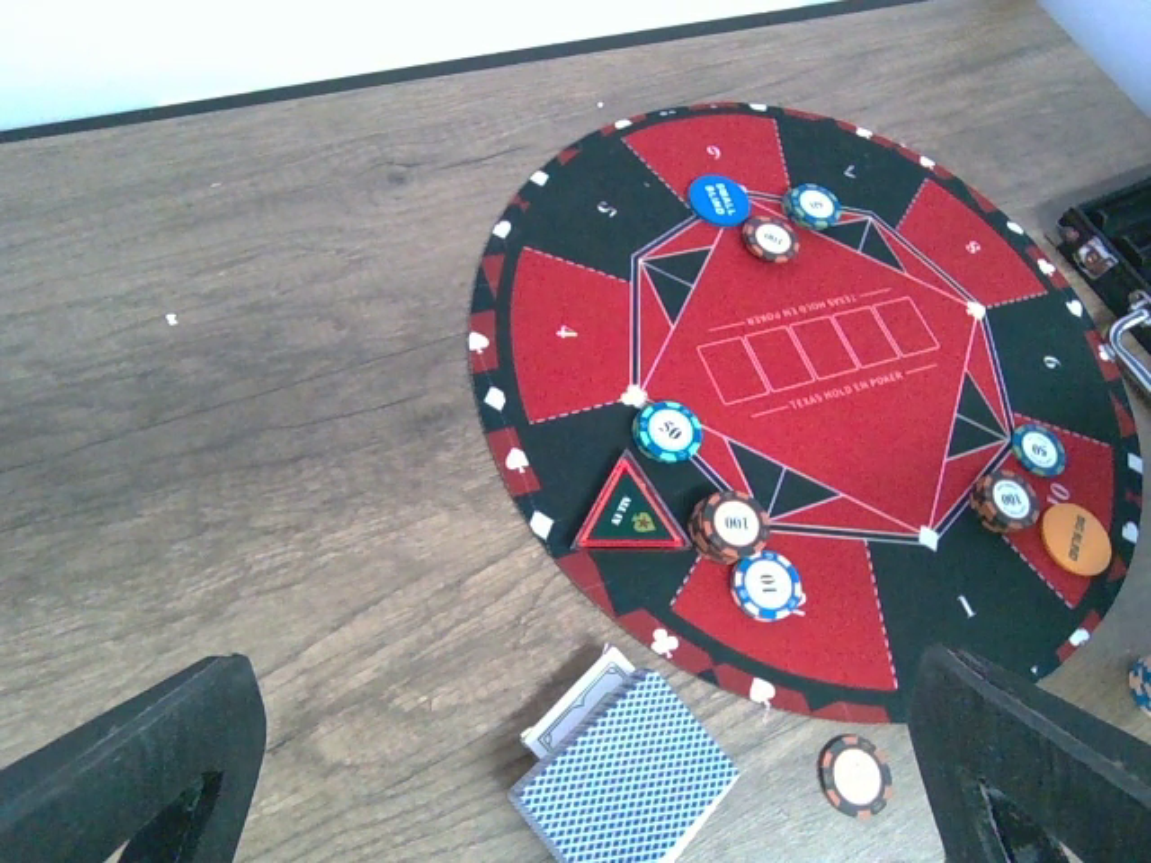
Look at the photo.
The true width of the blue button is 4.8 centimetres.
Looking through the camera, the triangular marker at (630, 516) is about 41.1 centimetres away.
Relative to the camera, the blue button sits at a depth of 53.5 centimetres.
